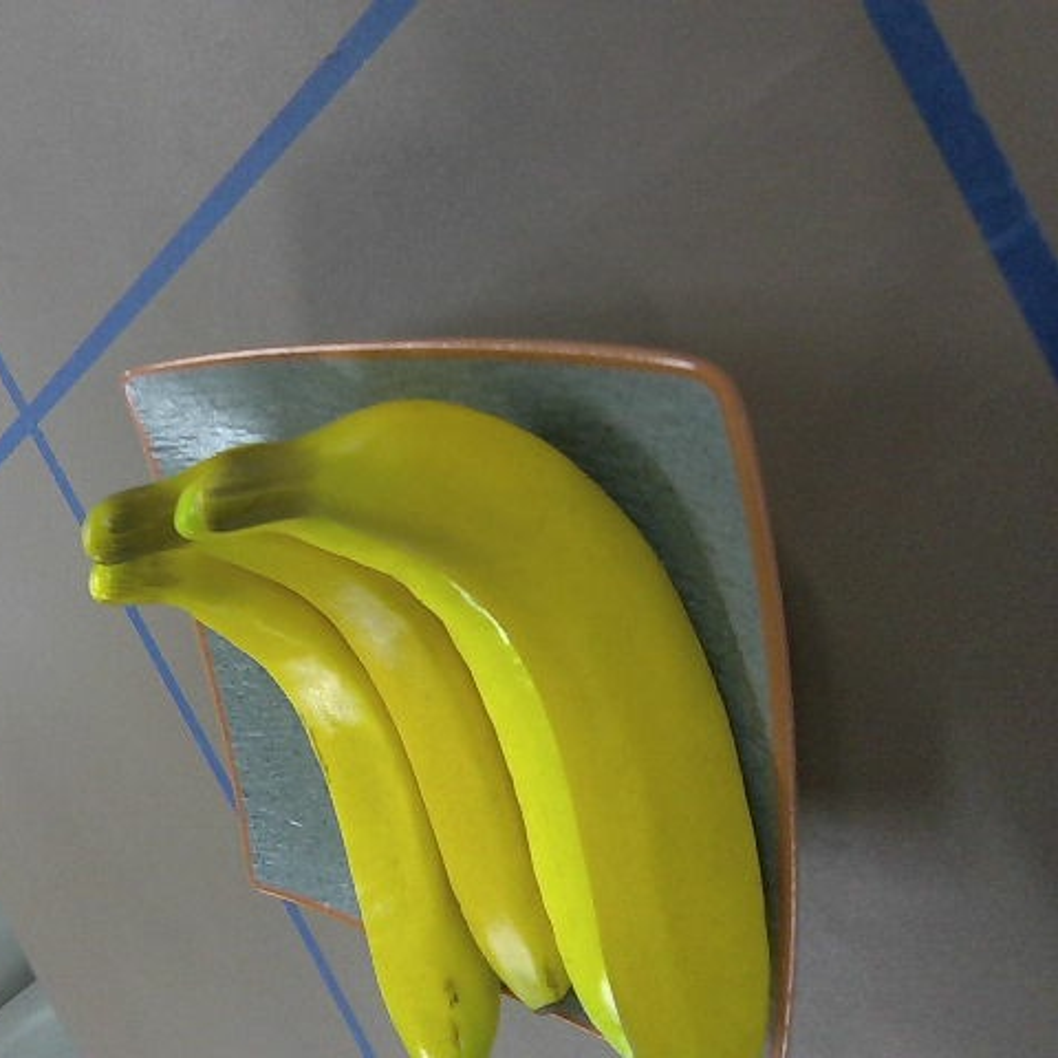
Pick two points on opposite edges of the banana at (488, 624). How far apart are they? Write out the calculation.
Real span ≈ 16.4 cm
Opposite edges: (323, 428), (768, 958)
Apparent span = √((768 − 323)² + (958 − 428)²) = 692 px
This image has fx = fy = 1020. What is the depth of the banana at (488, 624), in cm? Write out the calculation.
Distance from the camera = focal length × real span ÷ apparent span = 1020 × 16.4 ÷ 692 = 24.2 cm
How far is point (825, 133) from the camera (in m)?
0.233
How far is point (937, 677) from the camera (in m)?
0.261
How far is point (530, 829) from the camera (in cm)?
25.7
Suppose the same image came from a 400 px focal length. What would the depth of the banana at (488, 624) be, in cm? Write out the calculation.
Distance from the camera = focal length × real span ÷ apparent span = 400 × 16.4 ÷ 692 = 9.5 cm
